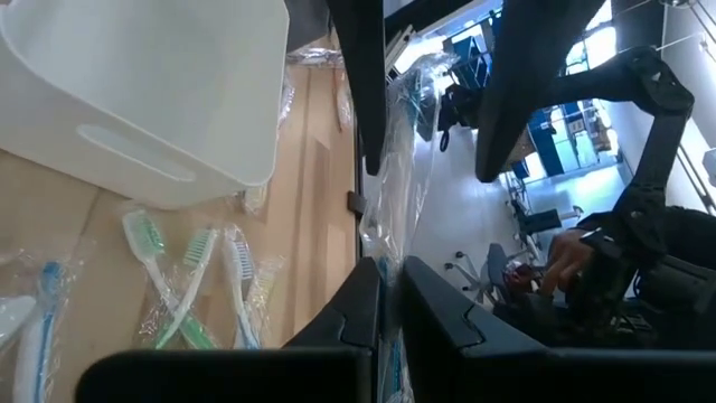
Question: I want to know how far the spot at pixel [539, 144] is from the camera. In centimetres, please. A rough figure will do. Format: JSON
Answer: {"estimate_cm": 435}

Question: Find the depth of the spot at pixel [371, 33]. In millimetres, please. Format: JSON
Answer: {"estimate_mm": 94}

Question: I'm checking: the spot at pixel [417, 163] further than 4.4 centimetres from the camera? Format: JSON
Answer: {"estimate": true}

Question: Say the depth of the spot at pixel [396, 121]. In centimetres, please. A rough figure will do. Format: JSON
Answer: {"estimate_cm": 10}

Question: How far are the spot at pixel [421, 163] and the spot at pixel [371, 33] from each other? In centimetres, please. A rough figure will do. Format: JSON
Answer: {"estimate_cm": 4}

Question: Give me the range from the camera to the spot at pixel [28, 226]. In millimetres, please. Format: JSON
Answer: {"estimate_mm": 184}

